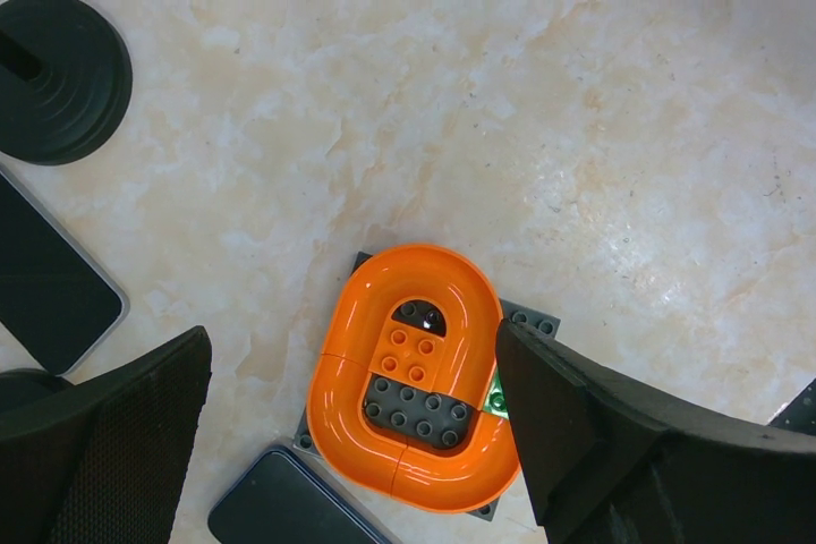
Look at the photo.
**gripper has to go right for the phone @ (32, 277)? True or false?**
False

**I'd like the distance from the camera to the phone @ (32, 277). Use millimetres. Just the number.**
316

